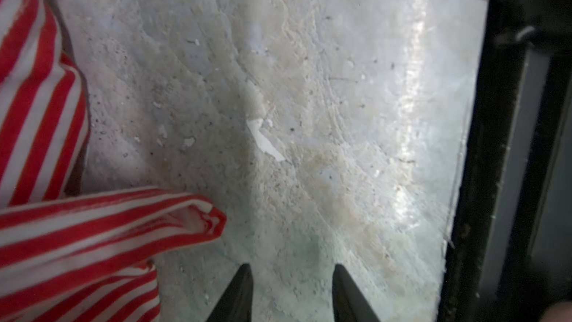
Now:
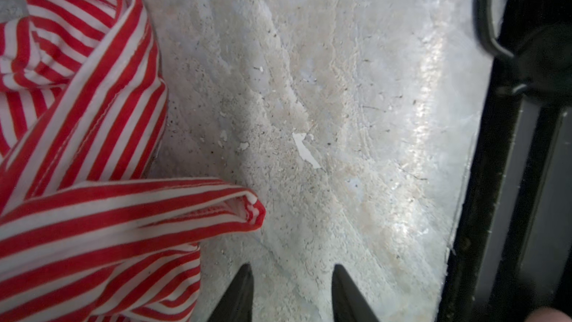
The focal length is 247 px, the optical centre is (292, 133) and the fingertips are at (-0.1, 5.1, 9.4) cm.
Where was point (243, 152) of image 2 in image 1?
[189, 150]
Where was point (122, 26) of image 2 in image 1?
out of view
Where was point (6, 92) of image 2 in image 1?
out of view
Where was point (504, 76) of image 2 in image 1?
[503, 21]
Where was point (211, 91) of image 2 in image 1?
[139, 77]
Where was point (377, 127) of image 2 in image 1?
[349, 102]
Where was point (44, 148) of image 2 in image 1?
out of view
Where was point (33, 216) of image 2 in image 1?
out of view
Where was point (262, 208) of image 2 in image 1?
[222, 215]
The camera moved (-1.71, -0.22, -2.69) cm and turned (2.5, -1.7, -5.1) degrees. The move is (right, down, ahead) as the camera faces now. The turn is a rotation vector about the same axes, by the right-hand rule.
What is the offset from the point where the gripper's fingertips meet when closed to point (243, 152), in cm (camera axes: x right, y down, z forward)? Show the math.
Same point in image 1: (189, 150)
Lens distortion: small
With the camera's turn undone = (189, 150) rotated by (-2.5, 1.7, 5.1) degrees = (196, 152)
Parallax in x = 196 − 243 = -47 px
Pixels from centre = 196 − 292 = -96 px
Depth = (focal length × move right − pixels from centre × move ahead) / parallax = (247 × (-1.71) − (-96) × (-2.69)) / (-47) = (-422.37 − 258.24) / (-47) = -680.61 / (-47) = 14.5 cm
Right of the camera = (x − centre x) × depth / focal length = (243 − 292) × 14.5 / 247 = -2.9 cm
Down from the camera = (y − centre y) × depth / focal length = (152 − 133) × 14.5 / 247 = 1.1 cm
From the fingertips = (right, down, depth) − fingertips = (-2.9, 1.1, 14.5) − (-0.1, 5.1, 9.4) = (-2.8, -4.0, 5.1) cm
Would closing now pinch that exact spot? no
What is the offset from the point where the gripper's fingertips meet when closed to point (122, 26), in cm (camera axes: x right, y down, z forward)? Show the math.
Same point in image 1: out of view, so can't triangulate
Depth by eye ≈ 10.9 cm
Right of the camera ≈ -7.5 cm
Down from the camera ≈ -4.4 cm
From the fingertips = (right, down, depth) − fingertips = (-7.5, -4.4, 10.9) − (-0.1, 5.1, 9.4) = (-7.4, -9.5, 1.5) cm
Would closing now pinch that exact spot? no
